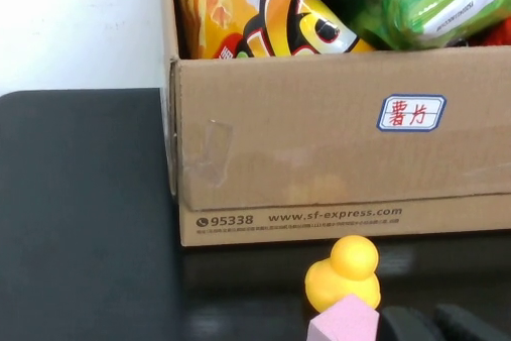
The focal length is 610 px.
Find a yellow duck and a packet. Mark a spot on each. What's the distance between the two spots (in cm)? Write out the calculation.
Yellow duck: pixel (346, 273), depth ≈ 38.9 cm
Packet: pixel (243, 6), depth ≈ 39.1 cm
Offset in the image plane ≈ 18.3 cm
Depth offset = 39.1 - 38.9 = 0.2 cm
Total distance = √(offset in the image plane² + depth offset²) = √(18.3² + 0.2²) = 18.3 cm
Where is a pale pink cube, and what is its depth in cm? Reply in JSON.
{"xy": [342, 335], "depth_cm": 34.6}
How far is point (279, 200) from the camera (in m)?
0.42
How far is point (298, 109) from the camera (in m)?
0.36
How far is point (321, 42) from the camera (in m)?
0.37
